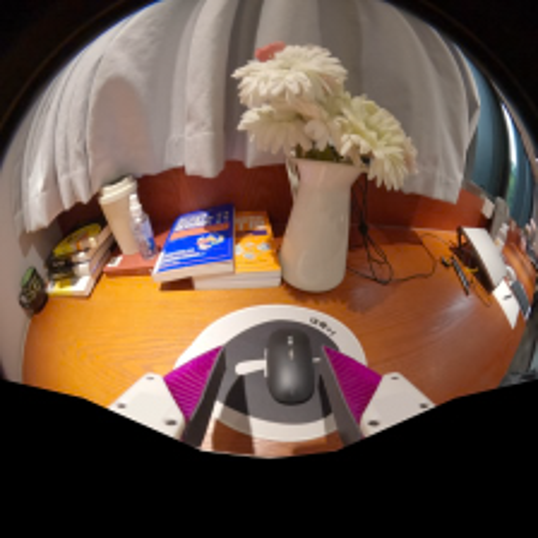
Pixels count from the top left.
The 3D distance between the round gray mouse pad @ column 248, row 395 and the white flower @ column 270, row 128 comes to 31.5 centimeters.
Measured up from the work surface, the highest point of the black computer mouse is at 3.2 centimeters.
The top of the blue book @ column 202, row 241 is 6.1 centimeters above the work surface.
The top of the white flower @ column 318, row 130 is 26.6 centimeters above the work surface.
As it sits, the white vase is 20.7 centimeters tall.
